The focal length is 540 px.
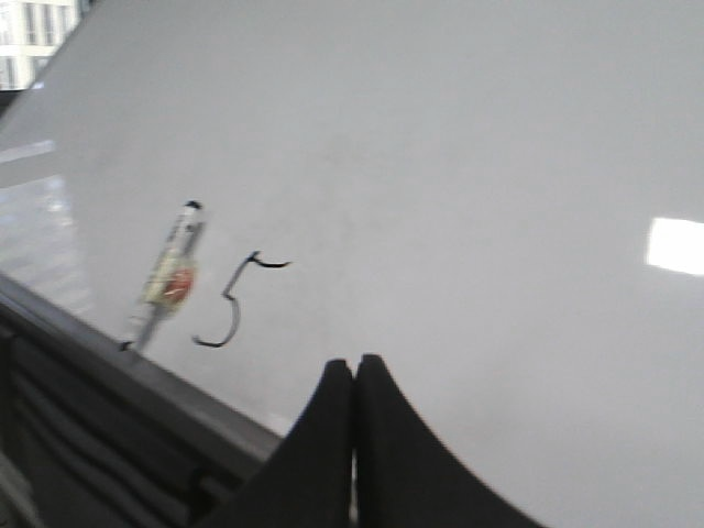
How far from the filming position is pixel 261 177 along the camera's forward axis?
0.472 metres

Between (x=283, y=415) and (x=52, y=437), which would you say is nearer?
(x=283, y=415)

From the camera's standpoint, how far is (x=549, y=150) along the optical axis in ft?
1.134

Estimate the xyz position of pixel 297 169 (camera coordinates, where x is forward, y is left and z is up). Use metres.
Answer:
(0.453, 0.049, 0.069)

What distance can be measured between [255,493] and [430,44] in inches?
16.91

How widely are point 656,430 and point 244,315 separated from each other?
27.6cm

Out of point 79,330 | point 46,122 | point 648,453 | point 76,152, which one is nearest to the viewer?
point 648,453

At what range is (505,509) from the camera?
0.209ft

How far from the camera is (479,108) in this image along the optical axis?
15.25 inches

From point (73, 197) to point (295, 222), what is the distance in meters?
0.329

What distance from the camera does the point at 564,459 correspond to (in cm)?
26.4

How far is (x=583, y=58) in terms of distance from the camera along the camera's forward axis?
1.193 feet

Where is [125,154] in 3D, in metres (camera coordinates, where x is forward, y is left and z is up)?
(0.598, 0.254, 0.108)

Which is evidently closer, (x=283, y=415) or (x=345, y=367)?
(x=345, y=367)

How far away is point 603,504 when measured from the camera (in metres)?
0.249

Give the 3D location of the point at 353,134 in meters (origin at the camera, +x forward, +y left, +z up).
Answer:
(0.439, 0.002, 0.096)

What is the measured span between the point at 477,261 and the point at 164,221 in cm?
31.2

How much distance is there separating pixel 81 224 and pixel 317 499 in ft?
1.936

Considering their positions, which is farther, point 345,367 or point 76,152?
point 76,152

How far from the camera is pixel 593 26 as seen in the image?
37.2 cm

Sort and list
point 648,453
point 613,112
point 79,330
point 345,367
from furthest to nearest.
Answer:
point 79,330
point 613,112
point 648,453
point 345,367

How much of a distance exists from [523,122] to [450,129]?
0.170 ft

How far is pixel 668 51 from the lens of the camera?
0.336 meters
